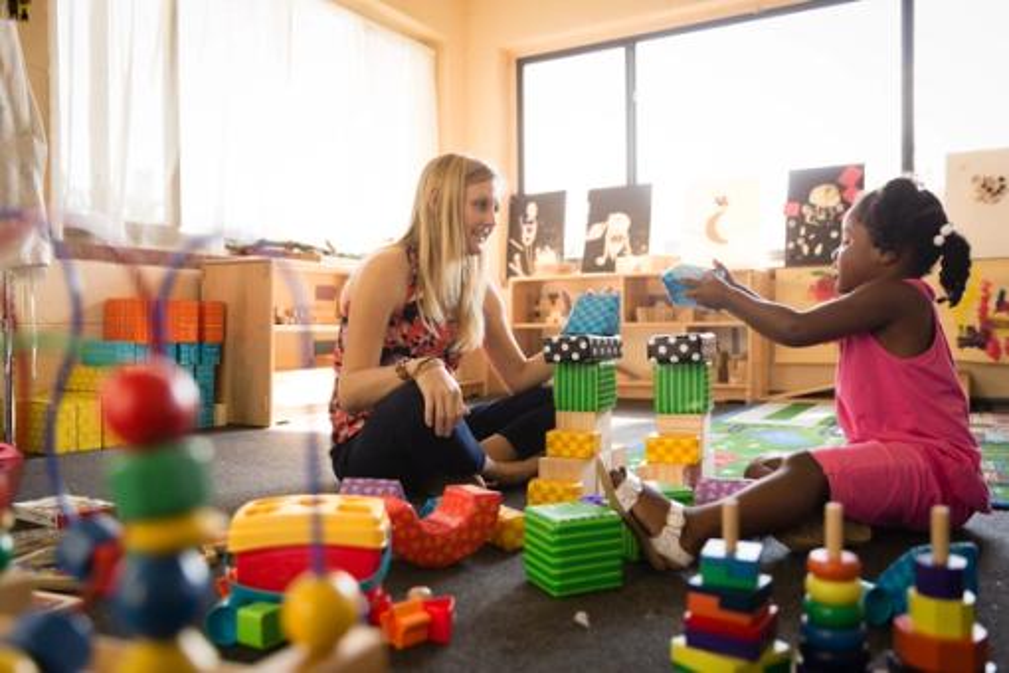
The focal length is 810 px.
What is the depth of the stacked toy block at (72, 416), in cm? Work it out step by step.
Endpoints: (17, 442), (114, 442)
True span ≈ 28.7 cm
Apparent span = 114 - 17 = 97 px
Distance = focal length × true span / apparent span = 810 × 28.7 / 97 = 239.7 cm
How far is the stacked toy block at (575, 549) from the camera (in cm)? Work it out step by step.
Endpoints: (522, 547), (628, 547)
True span ≈ 13.5 cm
Apparent span = 628 - 522 = 106 px
Distance = focal length × true span / apparent span = 810 × 13.5 / 106 = 103.2 cm
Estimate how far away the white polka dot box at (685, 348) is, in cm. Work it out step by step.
Endpoints: (647, 349), (715, 347)
True span ≈ 12.9 cm
Apparent span = √((715 - 647)² + (349 - 347)²) = 68 px
Distance = focal length × true span / apparent span = 810 × 12.9 / 68 = 153.7 cm
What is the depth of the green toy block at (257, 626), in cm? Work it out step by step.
Endpoints: (236, 636), (285, 637)
True span ≈ 5.1 cm
Apparent span = √((285 - 236)² + (637 - 636)²) = 49 px
Distance = focal length × true span / apparent span = 810 × 5.1 / 49 = 84.3 cm
